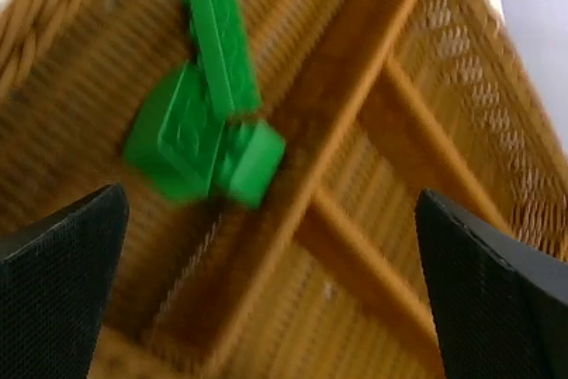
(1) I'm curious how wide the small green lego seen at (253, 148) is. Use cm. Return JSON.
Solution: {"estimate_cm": 2.7}
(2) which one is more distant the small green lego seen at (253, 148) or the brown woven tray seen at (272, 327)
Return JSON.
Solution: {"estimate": "brown woven tray"}
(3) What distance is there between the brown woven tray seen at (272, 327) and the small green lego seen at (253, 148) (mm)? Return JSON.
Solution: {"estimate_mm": 102}
